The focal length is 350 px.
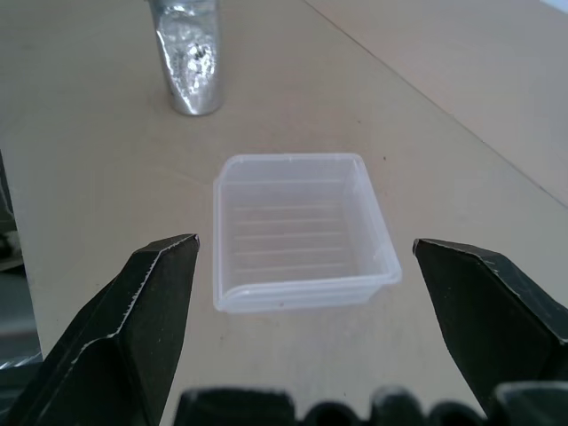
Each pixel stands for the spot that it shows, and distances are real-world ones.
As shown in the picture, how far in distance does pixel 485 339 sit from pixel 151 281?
0.229ft

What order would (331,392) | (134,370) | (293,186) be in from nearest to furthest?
(134,370) < (331,392) < (293,186)

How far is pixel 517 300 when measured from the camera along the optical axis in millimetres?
64

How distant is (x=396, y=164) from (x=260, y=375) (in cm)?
20.4

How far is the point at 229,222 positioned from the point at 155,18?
16.2cm

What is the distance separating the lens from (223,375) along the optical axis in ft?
0.62

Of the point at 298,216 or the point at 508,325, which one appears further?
the point at 298,216

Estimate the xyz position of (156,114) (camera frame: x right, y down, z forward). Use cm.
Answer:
(-11.2, -9.0, 31.7)

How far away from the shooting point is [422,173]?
298 mm

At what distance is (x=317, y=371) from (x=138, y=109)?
26.6 cm

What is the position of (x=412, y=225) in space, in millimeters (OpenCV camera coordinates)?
(98, 9, 260)

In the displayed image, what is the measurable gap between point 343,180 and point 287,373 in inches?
5.94

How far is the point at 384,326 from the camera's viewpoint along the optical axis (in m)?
0.21

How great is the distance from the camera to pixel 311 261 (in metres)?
0.23

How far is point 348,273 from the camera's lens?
0.753 ft

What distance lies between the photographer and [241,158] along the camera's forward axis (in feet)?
0.90

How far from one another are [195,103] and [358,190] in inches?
6.34

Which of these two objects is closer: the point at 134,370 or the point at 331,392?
the point at 134,370

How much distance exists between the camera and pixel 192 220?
245mm

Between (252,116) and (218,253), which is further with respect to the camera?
(252,116)

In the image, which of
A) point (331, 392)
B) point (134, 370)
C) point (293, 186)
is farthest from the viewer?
point (293, 186)

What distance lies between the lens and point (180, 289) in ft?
0.29

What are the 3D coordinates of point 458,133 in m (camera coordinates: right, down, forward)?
(0.173, -0.077, 0.338)
